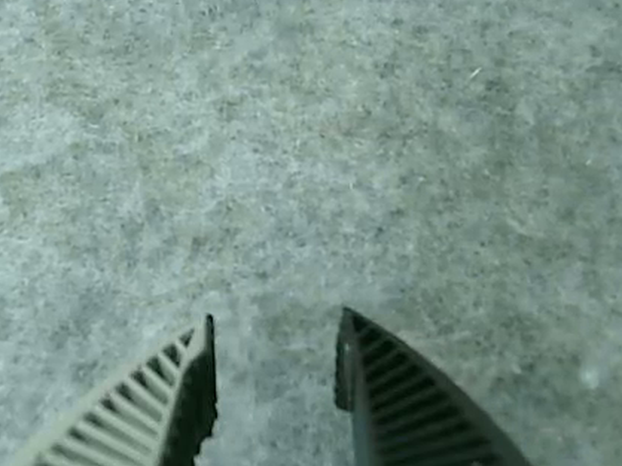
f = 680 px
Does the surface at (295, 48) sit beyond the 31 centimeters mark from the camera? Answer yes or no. no
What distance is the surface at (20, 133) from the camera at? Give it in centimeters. The camera is 17.1 centimeters from the surface at (20, 133).
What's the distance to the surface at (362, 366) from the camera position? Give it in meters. About 0.109 meters from the camera.
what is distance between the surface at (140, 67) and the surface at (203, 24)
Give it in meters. I'd say 0.020 meters.
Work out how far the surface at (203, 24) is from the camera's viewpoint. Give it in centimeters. About 17.5 centimeters from the camera.
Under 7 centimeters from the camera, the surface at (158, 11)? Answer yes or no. no
